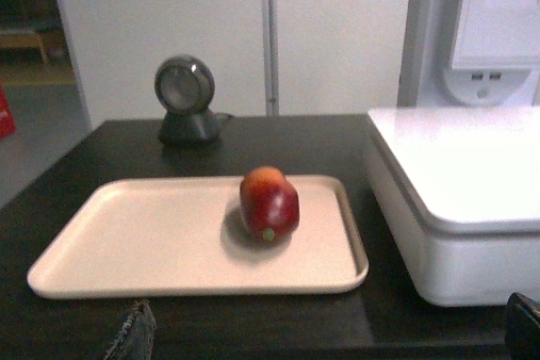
In the pointing direction, the distance still to close between the jaws and the tray is 30.4 cm.
The distance from the fingertips to the mango is 30.5 cm.
The tray lies to the gripper's left.
